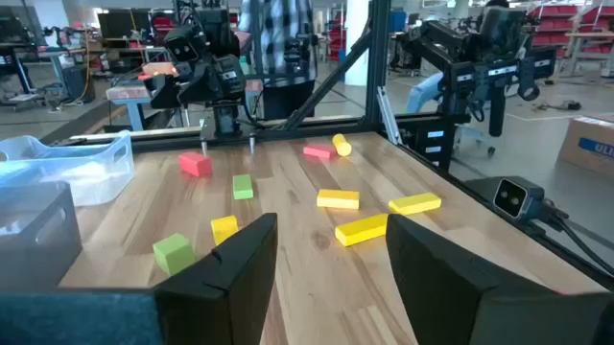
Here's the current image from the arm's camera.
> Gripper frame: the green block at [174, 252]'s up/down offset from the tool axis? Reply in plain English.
Shift 13.6 centimetres down to line up.
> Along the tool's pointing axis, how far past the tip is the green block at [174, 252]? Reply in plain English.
The green block at [174, 252] is 18.6 centimetres ahead.
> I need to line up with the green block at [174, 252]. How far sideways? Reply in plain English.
15.6 centimetres to the left or so.
